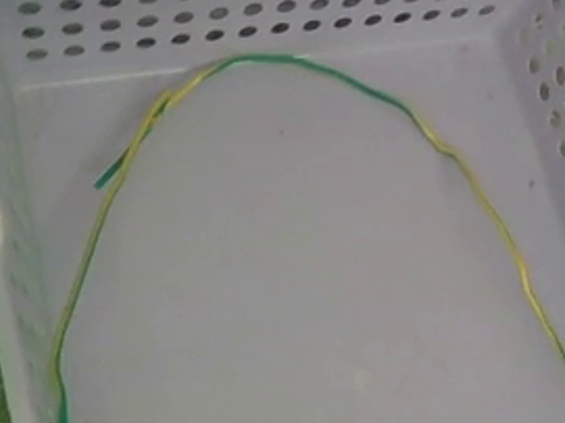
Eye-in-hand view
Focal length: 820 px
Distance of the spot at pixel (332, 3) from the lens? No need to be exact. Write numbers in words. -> fourteen inches
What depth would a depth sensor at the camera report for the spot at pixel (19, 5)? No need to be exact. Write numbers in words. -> twelve inches
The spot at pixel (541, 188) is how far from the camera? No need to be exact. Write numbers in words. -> fifteen inches
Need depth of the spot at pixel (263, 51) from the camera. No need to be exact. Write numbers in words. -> fifteen inches
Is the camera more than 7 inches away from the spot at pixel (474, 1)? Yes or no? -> yes
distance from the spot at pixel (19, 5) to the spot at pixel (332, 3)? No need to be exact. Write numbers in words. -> five inches
